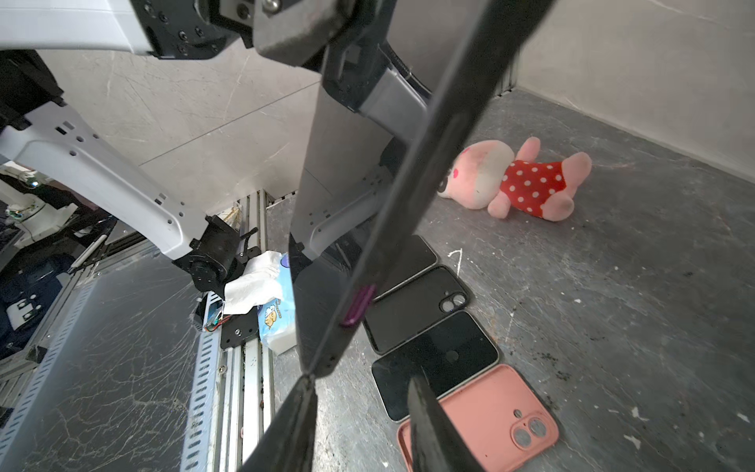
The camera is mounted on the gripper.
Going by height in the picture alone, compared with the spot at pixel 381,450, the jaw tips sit higher.
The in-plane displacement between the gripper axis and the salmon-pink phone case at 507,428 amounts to 5.8 inches right and 7.8 inches down.
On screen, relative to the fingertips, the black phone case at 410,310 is higher.
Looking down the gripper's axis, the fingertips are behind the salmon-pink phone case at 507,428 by 3.9 inches.
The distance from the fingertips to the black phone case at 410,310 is 11.7 inches.
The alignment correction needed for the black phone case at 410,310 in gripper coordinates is 2.5 inches right and 6.7 inches down.
